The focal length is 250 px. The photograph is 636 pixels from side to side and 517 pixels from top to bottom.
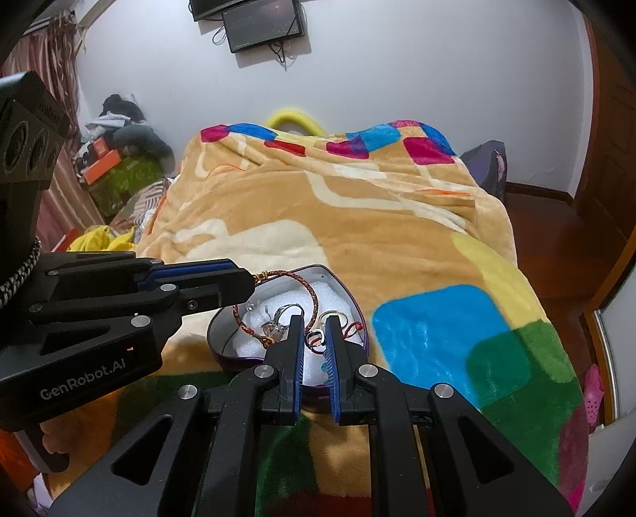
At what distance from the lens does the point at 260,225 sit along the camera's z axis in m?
0.272

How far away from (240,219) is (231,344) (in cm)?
17.6

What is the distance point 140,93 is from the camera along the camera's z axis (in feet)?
3.596

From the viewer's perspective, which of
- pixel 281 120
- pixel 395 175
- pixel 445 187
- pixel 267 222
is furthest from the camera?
pixel 281 120

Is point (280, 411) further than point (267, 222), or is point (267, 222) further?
point (267, 222)

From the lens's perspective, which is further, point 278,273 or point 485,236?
point 485,236

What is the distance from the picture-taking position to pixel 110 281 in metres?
0.096

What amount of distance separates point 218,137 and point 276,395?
670 millimetres

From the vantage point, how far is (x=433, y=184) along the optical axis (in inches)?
16.92

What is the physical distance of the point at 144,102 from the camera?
1.148 meters

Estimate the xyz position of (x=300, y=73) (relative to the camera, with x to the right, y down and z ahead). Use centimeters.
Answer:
(-4.9, -100.0, 101.1)

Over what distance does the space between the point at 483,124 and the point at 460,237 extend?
4.428 ft

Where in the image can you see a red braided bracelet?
(312,292)

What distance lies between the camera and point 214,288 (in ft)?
0.362

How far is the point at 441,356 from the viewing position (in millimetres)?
137

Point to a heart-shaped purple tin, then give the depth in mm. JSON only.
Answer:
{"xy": [223, 350], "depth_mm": 142}

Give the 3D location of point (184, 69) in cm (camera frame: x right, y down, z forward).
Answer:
(-76.8, -118.7, 100.0)

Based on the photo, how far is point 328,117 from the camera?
1178mm

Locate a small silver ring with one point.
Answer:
(314, 336)

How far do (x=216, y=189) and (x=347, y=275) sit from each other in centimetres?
24.4
